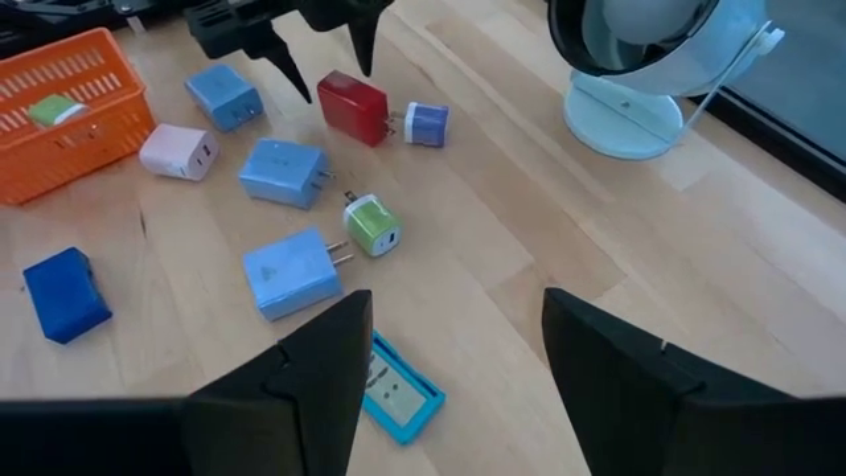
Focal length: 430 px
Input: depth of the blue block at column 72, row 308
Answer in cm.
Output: 28.6 cm
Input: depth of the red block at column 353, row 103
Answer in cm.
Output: 36.0 cm
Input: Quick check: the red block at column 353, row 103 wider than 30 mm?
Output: Yes
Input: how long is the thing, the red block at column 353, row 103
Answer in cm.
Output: 6.6 cm
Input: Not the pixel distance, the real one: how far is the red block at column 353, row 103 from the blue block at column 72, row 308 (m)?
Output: 0.250 m
